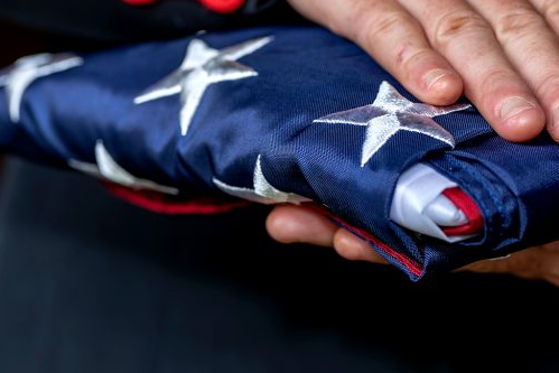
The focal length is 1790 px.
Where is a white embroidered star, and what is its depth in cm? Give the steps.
Position in the image: (393, 120)
Edges: (316, 122), (471, 105)
Span in the image = sqrt((471 - 316)^2 + (122 - 105)^2) = 156 px
Actual span: about 6.1 cm
Distance from the camera = focal length * actual span / span in the image = 1790 * 6.1 / 156 = 70.0 cm
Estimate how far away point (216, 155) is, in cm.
72.7
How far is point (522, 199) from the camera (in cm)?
67.7
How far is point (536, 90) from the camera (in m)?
0.72
